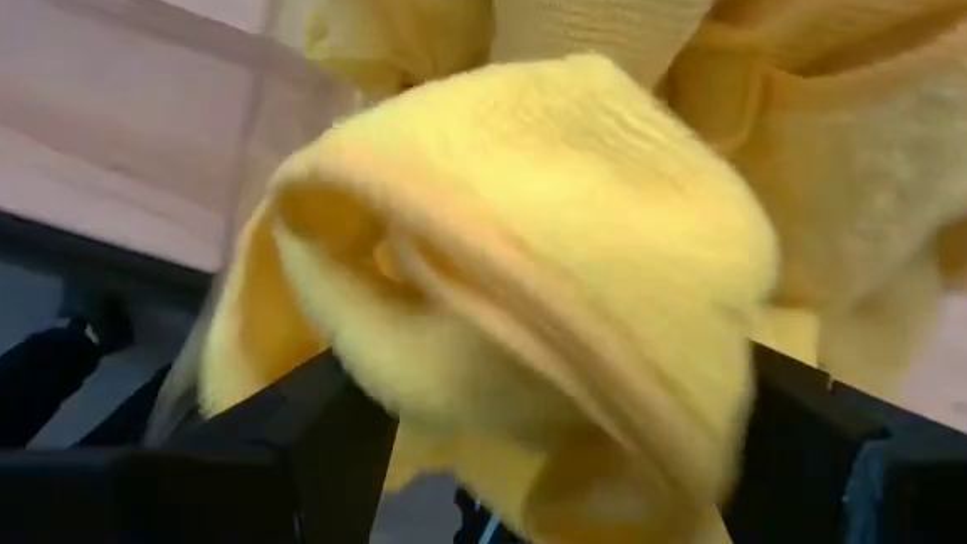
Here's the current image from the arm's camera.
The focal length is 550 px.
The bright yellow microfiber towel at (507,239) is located 1.8 in from the end effector's fingertips.
